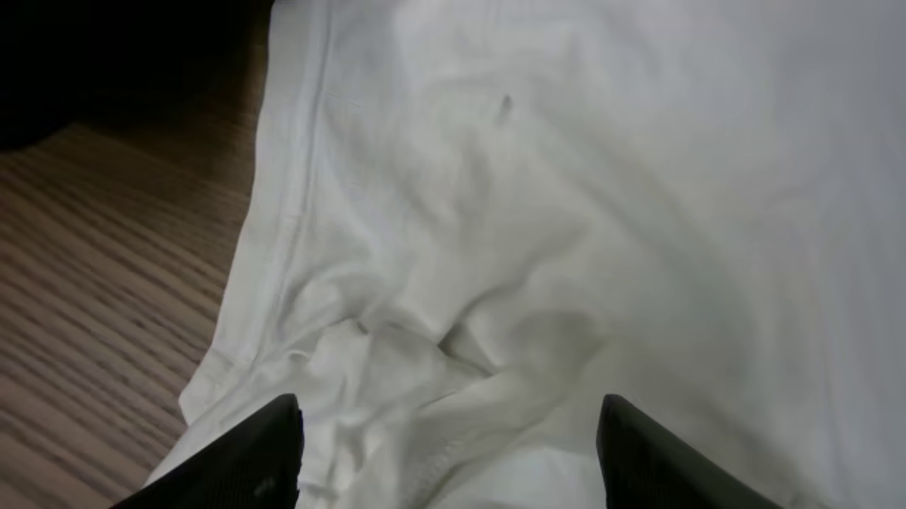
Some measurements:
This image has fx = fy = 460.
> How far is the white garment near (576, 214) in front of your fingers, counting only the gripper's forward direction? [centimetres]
7.8 cm in the pointing direction.
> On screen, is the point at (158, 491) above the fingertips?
No.
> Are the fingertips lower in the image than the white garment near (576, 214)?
Yes.
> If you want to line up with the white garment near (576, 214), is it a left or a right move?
Right, no doubt.
